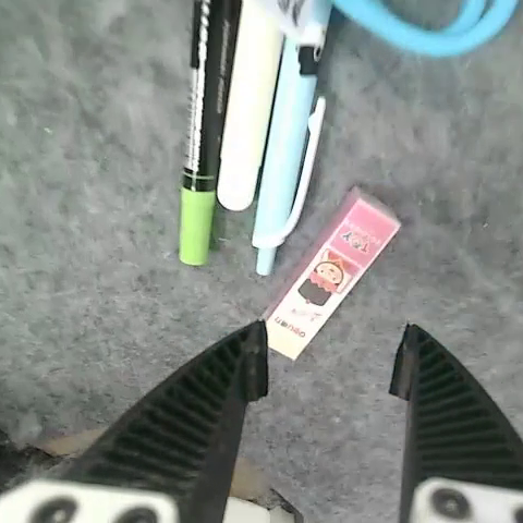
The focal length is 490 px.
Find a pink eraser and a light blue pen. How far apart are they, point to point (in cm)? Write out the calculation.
Pink eraser: at (362, 228), depth ≈ 15.2 cm
Light blue pen: at (292, 120), depth ≈ 14.9 cm
Offset across the image ≈ 3.9 cm
Depth offset = 15.2 - 14.9 = 0.3 cm
Distance = √(offset across the image² + depth offset²) = √(3.9² + 0.3²) = 3.9 cm
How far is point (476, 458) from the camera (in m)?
0.087
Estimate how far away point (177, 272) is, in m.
0.175
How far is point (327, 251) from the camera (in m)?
0.154
